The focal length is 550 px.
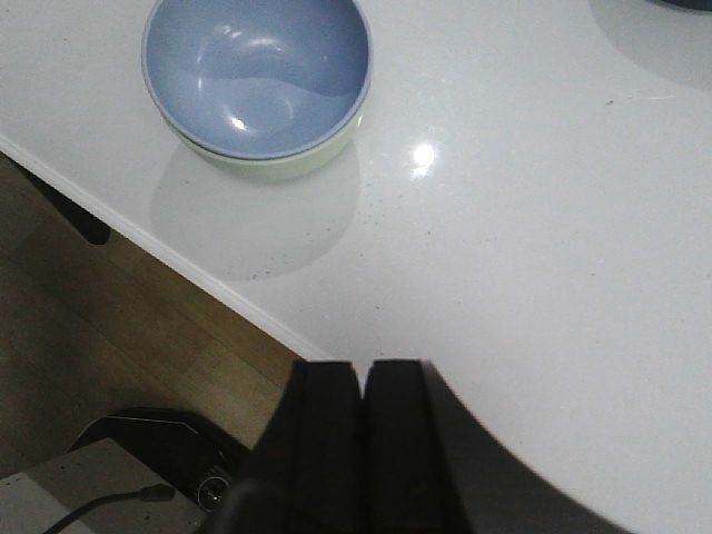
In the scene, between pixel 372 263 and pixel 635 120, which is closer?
pixel 372 263

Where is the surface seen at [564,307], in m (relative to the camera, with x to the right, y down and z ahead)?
(0.130, 0.033, 0.338)

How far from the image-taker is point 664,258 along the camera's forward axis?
0.35m

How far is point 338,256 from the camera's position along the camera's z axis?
35.3cm

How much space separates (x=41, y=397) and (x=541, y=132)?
1.21m

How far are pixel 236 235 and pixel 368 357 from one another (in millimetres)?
118

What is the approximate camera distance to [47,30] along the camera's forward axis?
429 mm

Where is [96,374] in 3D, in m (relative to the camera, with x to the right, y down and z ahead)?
(-0.561, 0.263, 1.210)

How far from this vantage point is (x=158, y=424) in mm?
1020

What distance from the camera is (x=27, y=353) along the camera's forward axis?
4.046 feet

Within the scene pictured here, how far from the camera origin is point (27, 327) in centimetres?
125.5

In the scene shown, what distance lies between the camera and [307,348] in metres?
0.33

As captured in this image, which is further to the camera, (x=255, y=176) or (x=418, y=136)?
(x=418, y=136)

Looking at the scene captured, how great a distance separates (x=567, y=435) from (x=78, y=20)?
0.46m

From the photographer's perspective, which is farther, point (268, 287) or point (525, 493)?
point (268, 287)

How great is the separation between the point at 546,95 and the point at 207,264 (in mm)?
268

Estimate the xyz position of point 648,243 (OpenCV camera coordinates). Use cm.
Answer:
(18.9, -0.7, 35.3)

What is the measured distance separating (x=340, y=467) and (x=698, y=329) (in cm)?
32.7

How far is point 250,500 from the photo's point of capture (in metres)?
0.07

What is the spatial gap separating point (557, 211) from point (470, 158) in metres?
0.07

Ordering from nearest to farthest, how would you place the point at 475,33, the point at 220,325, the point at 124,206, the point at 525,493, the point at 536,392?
the point at 525,493 < the point at 536,392 < the point at 124,206 < the point at 475,33 < the point at 220,325

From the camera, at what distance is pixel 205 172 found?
14.87 inches

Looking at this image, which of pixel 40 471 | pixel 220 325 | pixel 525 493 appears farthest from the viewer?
pixel 220 325
